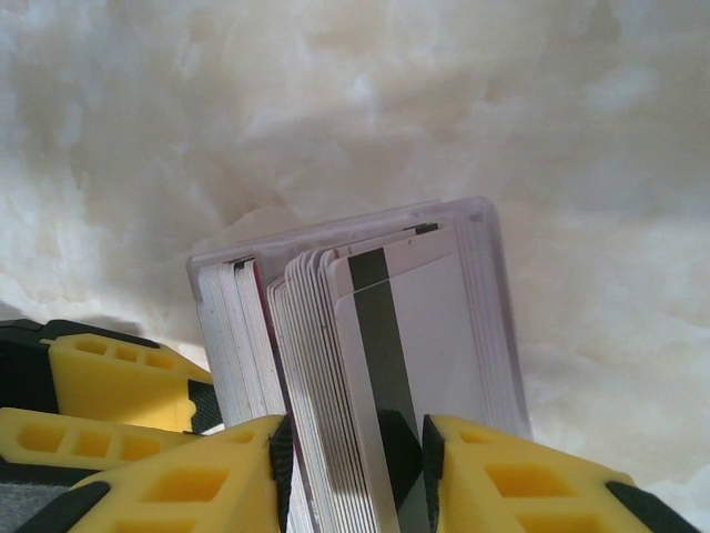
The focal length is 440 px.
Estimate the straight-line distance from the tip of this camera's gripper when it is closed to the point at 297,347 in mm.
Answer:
23

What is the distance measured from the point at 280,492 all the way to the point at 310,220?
10.6 centimetres

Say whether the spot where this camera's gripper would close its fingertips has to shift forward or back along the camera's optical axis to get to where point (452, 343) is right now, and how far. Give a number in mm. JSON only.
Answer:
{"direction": "forward", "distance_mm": 26}

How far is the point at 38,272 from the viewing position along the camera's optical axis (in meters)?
0.247

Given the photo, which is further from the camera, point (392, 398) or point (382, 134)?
point (382, 134)

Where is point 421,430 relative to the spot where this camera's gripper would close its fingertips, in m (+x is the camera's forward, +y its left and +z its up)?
(0.012, -0.015, -0.003)

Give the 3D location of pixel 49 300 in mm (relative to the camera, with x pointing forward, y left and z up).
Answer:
(248, 175, -17)

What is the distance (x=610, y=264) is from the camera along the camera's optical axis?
0.135 metres

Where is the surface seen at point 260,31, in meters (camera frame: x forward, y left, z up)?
(0.167, 0.037, 0.092)

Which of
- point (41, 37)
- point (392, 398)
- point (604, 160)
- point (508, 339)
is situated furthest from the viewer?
point (41, 37)

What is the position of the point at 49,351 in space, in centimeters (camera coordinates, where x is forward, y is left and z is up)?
(14.2, 10.1, -2.6)

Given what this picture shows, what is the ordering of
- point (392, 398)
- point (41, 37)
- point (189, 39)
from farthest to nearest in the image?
point (41, 37)
point (189, 39)
point (392, 398)

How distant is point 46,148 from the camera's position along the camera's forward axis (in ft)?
0.743

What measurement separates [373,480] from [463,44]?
0.429 ft

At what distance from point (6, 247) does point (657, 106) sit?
0.322 metres

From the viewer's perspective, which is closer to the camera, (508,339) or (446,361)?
(446,361)

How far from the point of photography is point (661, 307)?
13.1 cm

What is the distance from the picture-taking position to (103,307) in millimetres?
230

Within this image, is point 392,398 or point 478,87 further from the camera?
point 478,87

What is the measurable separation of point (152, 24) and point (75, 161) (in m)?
0.081

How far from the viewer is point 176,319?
0.211m

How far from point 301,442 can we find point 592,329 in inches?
3.91

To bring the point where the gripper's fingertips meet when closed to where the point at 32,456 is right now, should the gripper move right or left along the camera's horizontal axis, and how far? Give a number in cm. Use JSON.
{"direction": "left", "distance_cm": 7.5}

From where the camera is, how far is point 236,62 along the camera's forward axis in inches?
6.83

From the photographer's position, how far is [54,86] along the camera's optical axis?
0.216 metres

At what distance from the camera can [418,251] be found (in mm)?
109

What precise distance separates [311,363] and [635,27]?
128 mm
